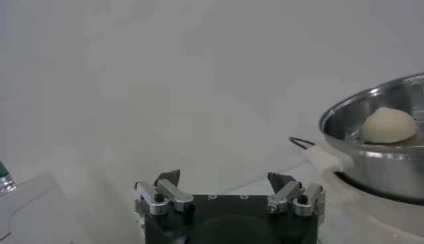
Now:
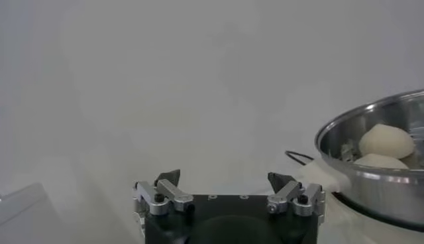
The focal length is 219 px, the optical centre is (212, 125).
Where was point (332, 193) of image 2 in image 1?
[335, 173]
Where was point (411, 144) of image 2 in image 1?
[413, 126]
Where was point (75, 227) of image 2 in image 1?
[84, 214]
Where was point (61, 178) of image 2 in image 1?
[70, 167]
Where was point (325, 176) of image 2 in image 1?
[328, 157]
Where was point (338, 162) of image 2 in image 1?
[342, 143]
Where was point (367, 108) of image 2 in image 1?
[371, 92]
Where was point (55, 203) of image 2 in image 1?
[64, 191]
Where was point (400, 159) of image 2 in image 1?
[402, 141]
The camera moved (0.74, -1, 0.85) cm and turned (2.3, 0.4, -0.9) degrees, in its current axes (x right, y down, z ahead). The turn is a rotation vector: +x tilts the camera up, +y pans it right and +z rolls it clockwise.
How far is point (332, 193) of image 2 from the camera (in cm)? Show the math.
In image 1: (335, 173)
Lens distortion: small
Without the rotation = (335, 173) rotated by (-2.3, -0.4, 0.9) degrees = (333, 184)
Parallax in y = 184 − 193 = -9 px, too small to triangulate
Depth by eye ≈ 33.6 cm
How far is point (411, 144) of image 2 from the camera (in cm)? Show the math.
In image 1: (413, 126)
Lens distortion: small
Without the rotation = (413, 126) rotated by (-2.3, -0.4, 0.9) degrees = (410, 138)
Parallax in y = 138 − 144 = -6 px, too small to triangulate
Depth by eye ≈ 36.7 cm
